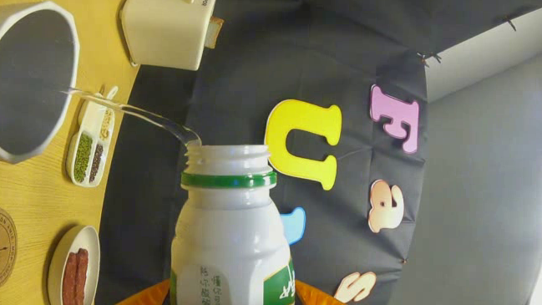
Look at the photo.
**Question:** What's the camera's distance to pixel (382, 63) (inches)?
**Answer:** Around 52.1 inches.

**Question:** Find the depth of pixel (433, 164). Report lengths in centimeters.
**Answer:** Around 228.3 centimeters.

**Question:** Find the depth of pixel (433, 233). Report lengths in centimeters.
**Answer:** Around 197.7 centimeters.

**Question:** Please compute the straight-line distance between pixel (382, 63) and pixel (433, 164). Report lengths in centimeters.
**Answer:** Around 149.6 centimeters.

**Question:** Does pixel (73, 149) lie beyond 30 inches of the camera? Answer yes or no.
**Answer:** No.

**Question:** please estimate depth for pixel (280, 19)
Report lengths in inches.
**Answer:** Around 43.3 inches.

